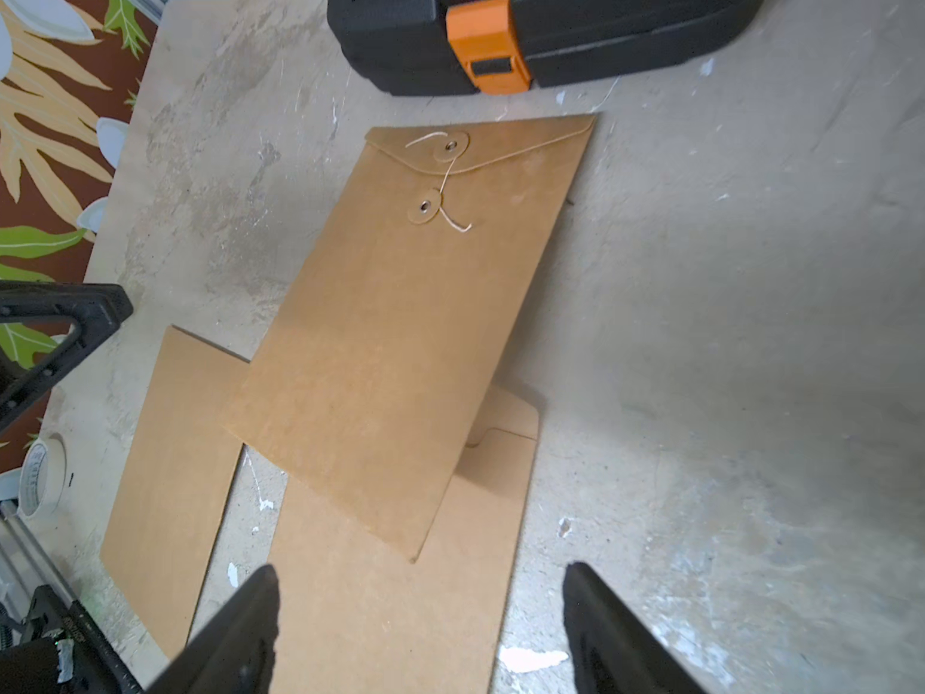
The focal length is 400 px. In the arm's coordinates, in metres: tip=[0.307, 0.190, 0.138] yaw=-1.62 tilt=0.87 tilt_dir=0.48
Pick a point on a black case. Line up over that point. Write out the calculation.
Black case: at (582, 40)
Going straight down, the gripper lands at: (552, 526)
Gap right in the picture: about 0.040 m
Gap up in the picture: about 0.218 m
Picture right, in the arm's axes = (cos(yaw), sin(yaw)) = (cos(-1.62), sin(-1.62)) = (-0.049, -0.999)
Picture up, in the arm's axes = (-sin(yaw), cos(yaw)) = (0.999, -0.049)
Move = gap right * picture right + gap up * picture up = 0.040 * (-0.049, -0.999) + 0.218 * (0.999, -0.049) = (0.216, -0.051) m
Goal = tip + move = (0.307, 0.190) + (0.216, -0.051) = (0.523, 0.139) m
Length of the move = sqrt(0.216^2 + (-0.051)^2) = 0.222 m
Already lined up (within 0.02 m)? 0.222 >= 0.02, so no
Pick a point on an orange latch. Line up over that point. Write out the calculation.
Orange latch: at (483, 61)
Going straight down, the gripper lands at: (552, 526)
Gap right in the picture: about -0.012 m
Gap up in the picture: about 0.236 m
Picture right, in the arm's axes = (cos(yaw), sin(yaw)) = (cos(-1.62), sin(-1.62)) = (-0.049, -0.999)
Picture up, in the arm's axes = (-sin(yaw), cos(yaw)) = (0.999, -0.049)
Move = gap right * picture right + gap up * picture up = -0.012 * (-0.049, -0.999) + 0.236 * (0.999, -0.049) = (0.236, 0.000) m
Goal = tip + move = (0.307, 0.190) + (0.236, 0.000) = (0.543, 0.190) m
Length of the move = sqrt(0.236^2 + 0.000^2) = 0.236 m
Already lined up (within 0.02 m)? 0.236 >= 0.02, so no
